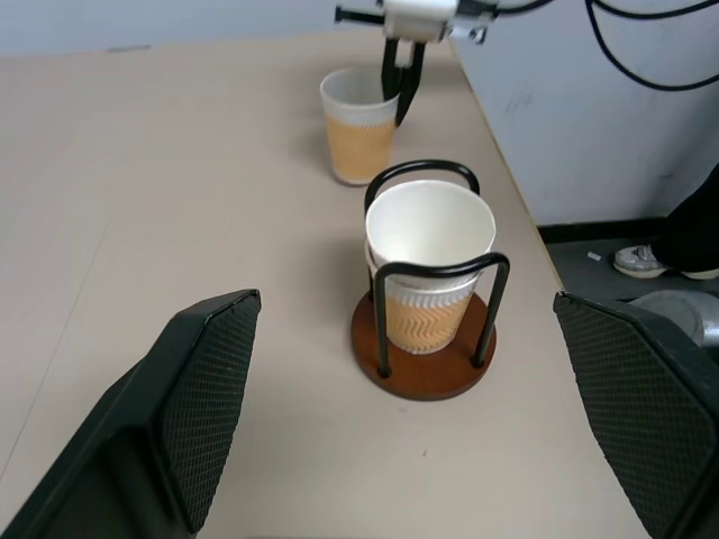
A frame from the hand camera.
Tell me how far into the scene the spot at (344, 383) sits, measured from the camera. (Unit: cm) 30.9cm.
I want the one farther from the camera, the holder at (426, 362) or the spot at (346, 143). The spot at (346, 143).
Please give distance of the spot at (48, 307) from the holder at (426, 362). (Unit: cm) 31.6cm.
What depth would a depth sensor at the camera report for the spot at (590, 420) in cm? 8.8cm.
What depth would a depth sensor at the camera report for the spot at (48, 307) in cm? 36.8cm.
